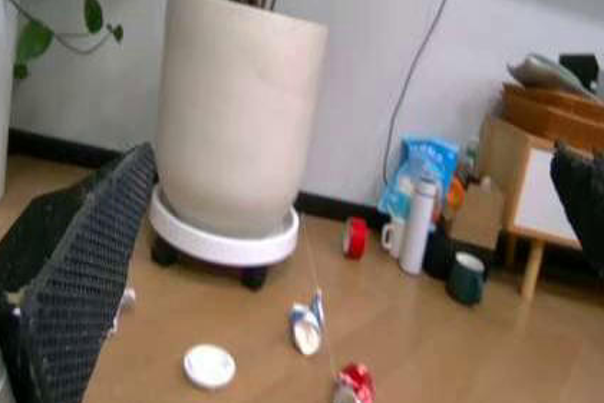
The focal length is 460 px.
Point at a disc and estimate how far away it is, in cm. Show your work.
Pixel: (208, 367)
Endpoints: (182, 367), (236, 367)
Apparent size = 236 - 182 = 54 px
True size: about 9.6 cm
Distance = focal length * true size / apparent size = 460 * 9.6 / 54 = 81.8 cm
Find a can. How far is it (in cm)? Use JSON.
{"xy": [349, 395], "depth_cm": 81.5}
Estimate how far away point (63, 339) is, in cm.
7.2
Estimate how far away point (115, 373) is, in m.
0.800
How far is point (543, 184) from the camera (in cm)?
135.9
